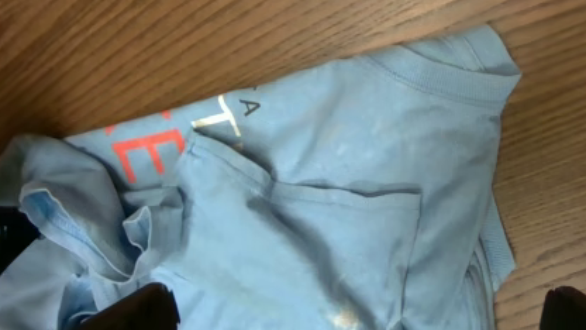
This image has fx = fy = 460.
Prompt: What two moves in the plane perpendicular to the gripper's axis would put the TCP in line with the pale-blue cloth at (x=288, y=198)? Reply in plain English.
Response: To center the pale-blue cloth at (x=288, y=198) on the tool axis, the gripper moves 4.7 cm to the left and 8.5 cm down.

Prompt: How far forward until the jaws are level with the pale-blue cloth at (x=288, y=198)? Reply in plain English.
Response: The approach depth from the fingertips to the pale-blue cloth at (x=288, y=198) is about 18.3 cm.

